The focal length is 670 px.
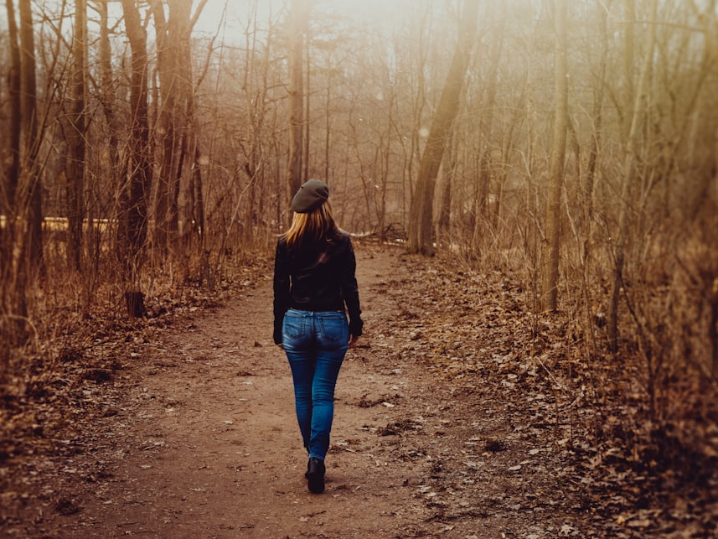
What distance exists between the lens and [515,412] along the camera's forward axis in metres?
6.66

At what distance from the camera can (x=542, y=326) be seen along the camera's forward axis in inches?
337

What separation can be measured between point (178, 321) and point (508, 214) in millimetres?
7010

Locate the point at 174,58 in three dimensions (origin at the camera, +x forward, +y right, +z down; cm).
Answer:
(1186, -330, -378)

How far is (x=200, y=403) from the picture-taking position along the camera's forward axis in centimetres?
713

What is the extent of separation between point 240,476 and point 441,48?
84.3 ft

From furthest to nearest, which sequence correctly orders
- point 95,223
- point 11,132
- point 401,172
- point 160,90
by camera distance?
point 401,172
point 160,90
point 95,223
point 11,132

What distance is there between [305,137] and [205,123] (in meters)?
15.9

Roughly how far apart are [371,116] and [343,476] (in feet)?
95.5

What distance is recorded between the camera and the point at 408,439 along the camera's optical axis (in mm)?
6219

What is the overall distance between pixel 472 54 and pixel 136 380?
1550 centimetres

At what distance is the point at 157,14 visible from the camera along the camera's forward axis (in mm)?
12348

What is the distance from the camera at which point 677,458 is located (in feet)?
11.7

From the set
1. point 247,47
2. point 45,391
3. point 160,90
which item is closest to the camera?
point 45,391

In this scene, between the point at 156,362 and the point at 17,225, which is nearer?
the point at 17,225

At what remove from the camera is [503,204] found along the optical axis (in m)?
14.3

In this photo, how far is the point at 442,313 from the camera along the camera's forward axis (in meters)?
11.4

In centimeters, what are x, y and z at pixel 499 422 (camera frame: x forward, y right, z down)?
(650, 135, 148)

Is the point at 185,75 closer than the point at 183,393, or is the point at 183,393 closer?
the point at 183,393

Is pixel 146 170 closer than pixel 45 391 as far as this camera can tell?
No

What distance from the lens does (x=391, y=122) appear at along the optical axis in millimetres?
26925

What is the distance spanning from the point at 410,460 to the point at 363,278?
11.0 m

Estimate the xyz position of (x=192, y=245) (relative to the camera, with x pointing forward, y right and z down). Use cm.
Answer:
(1299, -327, -48)
